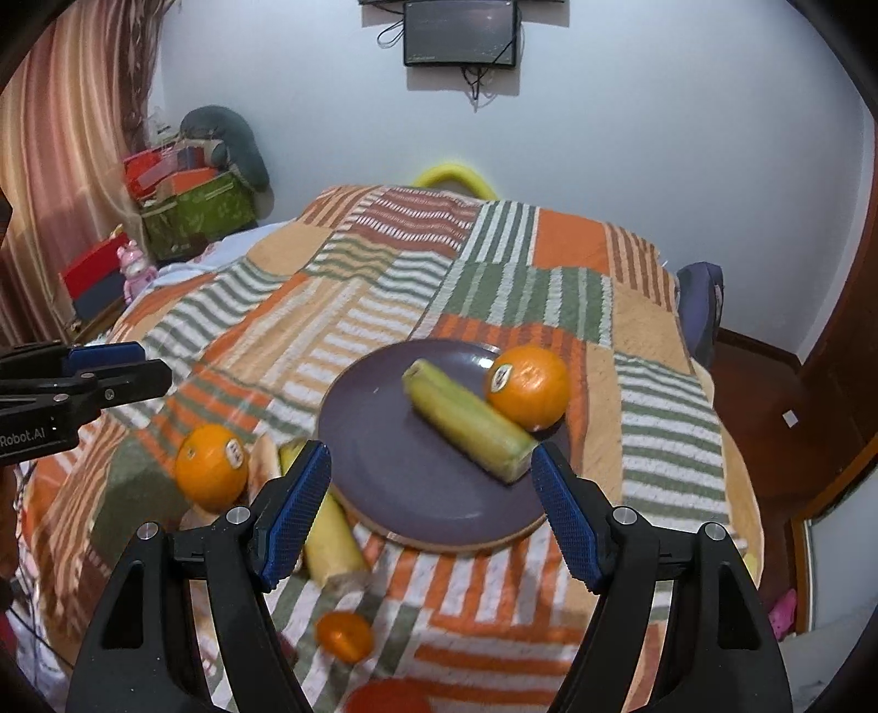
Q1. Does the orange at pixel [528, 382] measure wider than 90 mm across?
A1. No.

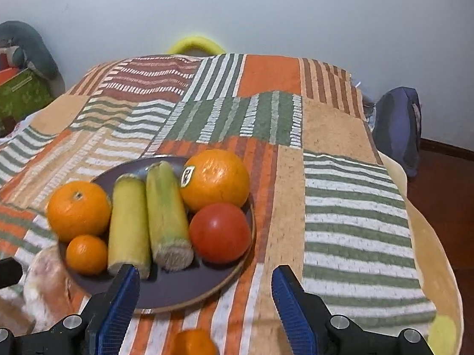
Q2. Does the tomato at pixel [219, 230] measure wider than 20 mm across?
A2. Yes.

